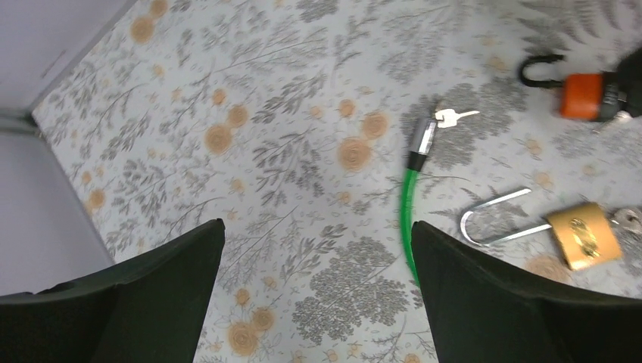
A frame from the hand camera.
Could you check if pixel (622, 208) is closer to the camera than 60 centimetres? yep
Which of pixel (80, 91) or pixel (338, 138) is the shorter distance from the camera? Pixel (338, 138) is nearer.
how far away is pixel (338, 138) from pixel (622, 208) Best guess: 29.5 centimetres.
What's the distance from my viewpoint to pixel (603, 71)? About 31.8 centimetres.
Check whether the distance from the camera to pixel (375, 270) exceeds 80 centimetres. nope
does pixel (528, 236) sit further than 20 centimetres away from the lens yep
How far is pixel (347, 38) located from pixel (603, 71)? It's about 26.4 centimetres.
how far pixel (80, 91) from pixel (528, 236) Just about 63.4 centimetres.
